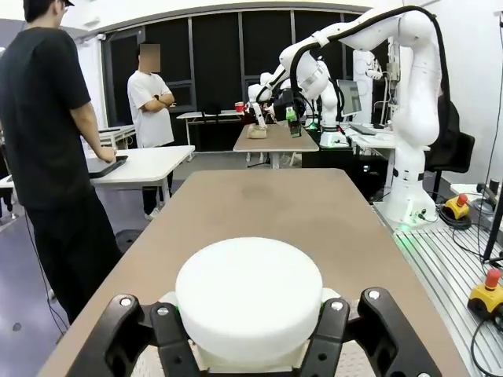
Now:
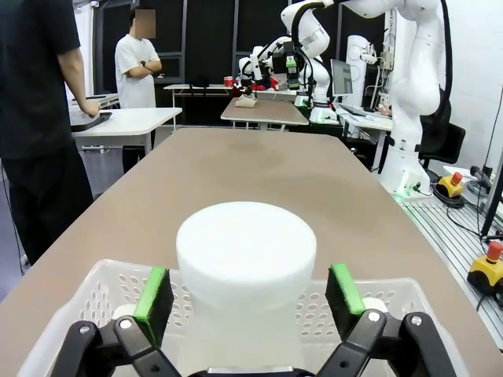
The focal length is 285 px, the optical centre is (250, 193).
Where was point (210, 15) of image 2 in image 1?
[215, 41]
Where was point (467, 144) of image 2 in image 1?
[478, 150]
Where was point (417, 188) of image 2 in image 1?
[422, 216]
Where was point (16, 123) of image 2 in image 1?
[37, 177]
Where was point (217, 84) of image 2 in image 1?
[228, 110]
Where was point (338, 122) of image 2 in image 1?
[348, 144]
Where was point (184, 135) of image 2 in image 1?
[199, 179]
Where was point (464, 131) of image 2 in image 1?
[473, 139]
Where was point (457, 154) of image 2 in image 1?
[468, 163]
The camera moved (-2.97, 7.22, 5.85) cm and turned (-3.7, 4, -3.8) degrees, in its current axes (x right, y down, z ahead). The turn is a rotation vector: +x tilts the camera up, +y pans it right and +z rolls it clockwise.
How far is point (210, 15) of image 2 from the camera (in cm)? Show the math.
Same point in image 1: (215, 41)
Lens distortion: too large to triangulate
Estimated depth ≈ 406.8 cm
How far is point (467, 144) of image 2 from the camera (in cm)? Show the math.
Same point in image 1: (478, 150)
Lens distortion: too large to triangulate
Estimated depth ≈ 236.1 cm
